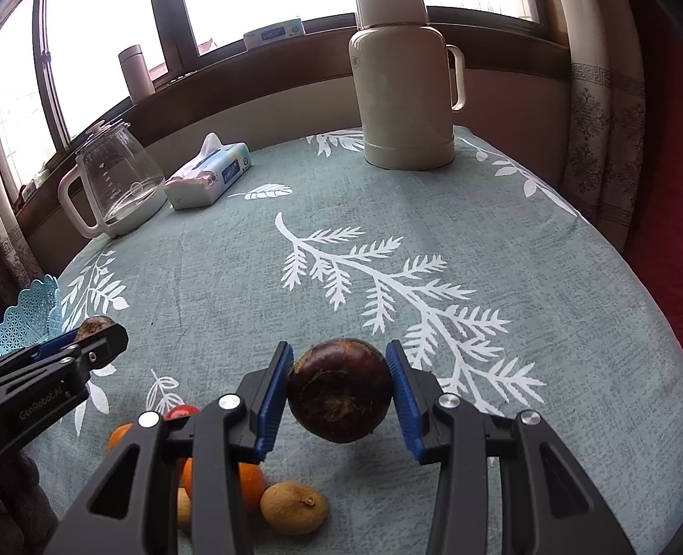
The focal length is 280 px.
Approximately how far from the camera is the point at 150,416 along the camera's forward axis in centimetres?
6.0

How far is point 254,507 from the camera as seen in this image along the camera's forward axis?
0.290 feet

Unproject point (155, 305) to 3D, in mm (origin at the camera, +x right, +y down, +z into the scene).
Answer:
(-178, 27, 224)

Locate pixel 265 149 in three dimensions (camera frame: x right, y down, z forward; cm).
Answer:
(-14.3, -24.0, 47.3)

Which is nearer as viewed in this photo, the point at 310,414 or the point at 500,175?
the point at 310,414

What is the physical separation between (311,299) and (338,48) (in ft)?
1.794

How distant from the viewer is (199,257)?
259mm

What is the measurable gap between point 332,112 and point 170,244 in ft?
1.426

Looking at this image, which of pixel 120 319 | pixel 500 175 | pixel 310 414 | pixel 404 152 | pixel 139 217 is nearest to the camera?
pixel 310 414

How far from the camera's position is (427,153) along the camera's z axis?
0.304 meters

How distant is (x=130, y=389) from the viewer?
0.519 ft

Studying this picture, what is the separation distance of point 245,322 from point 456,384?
0.471 feet

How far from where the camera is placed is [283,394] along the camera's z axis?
0.095 metres

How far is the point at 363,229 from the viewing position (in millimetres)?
241

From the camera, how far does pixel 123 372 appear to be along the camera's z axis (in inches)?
6.74

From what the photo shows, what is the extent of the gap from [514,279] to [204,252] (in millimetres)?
280

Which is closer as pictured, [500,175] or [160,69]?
[500,175]

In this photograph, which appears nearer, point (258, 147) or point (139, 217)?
point (139, 217)

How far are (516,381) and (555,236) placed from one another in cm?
14.2

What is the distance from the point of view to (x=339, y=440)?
0.315ft

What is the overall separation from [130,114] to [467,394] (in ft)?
2.625

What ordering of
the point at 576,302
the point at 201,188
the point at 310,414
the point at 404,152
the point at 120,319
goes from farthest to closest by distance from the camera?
the point at 201,188 → the point at 404,152 → the point at 120,319 → the point at 576,302 → the point at 310,414

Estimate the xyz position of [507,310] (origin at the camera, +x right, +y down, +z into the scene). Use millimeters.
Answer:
(104, 21, 153)
